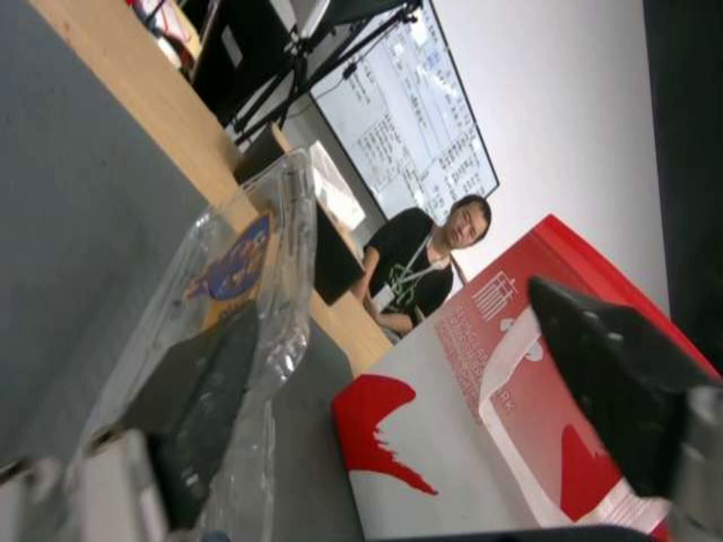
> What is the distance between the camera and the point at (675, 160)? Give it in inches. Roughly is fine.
about 115 in
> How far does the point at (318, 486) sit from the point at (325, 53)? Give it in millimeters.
about 1461 mm
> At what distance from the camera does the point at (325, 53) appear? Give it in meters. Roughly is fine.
about 1.52 m
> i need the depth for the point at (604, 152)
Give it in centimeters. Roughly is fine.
about 283 cm
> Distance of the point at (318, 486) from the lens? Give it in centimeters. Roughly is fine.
about 32 cm
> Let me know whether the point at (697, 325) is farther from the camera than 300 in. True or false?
false
